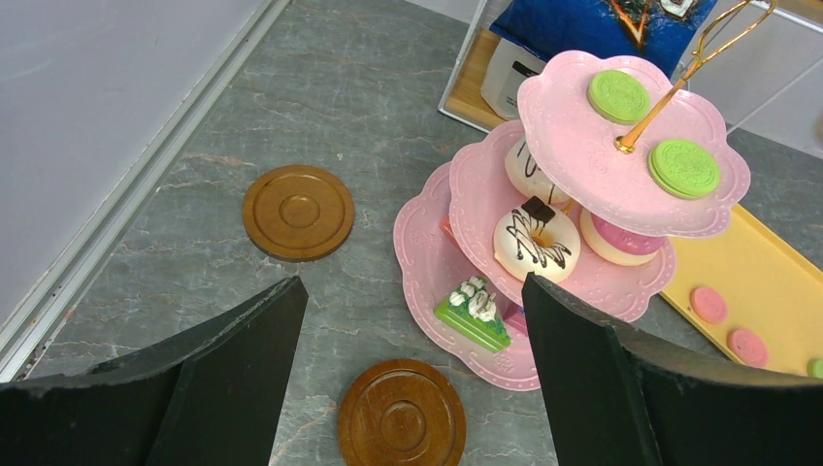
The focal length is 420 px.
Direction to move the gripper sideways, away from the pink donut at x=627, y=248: left.
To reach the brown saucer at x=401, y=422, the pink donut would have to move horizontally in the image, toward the left.
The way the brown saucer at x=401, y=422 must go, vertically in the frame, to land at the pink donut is up.
